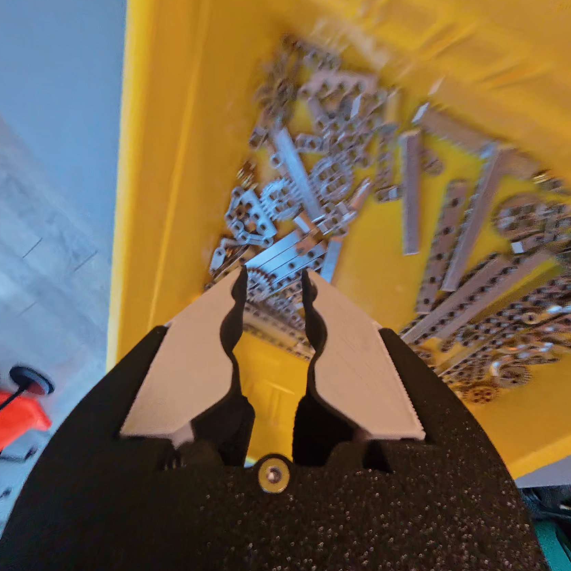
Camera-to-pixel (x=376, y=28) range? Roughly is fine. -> 10 cm
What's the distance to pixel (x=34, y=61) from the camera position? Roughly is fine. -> 16 cm
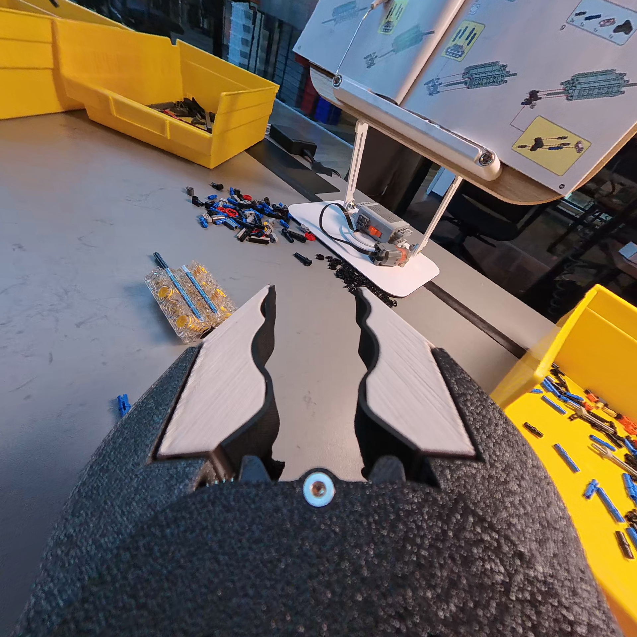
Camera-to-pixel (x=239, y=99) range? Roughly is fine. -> 40 cm
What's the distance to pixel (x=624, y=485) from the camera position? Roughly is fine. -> 24 cm
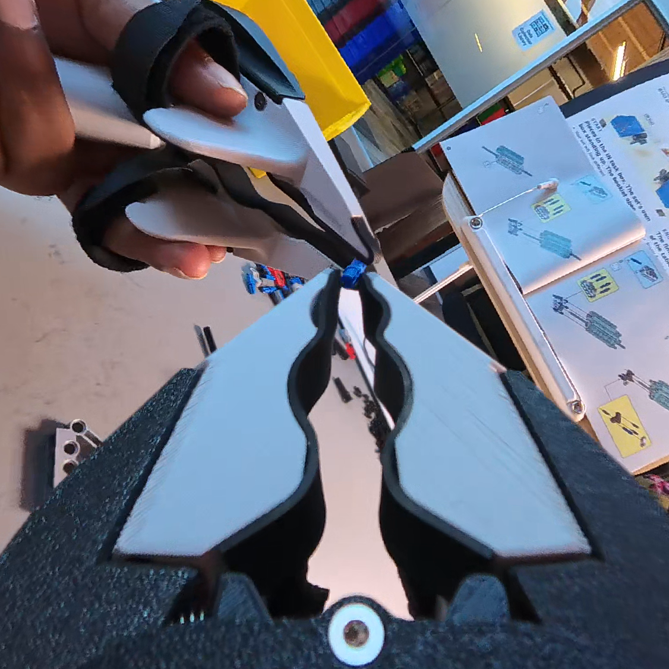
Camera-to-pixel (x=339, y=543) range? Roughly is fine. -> 32 cm
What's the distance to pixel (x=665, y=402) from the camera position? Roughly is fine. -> 41 cm
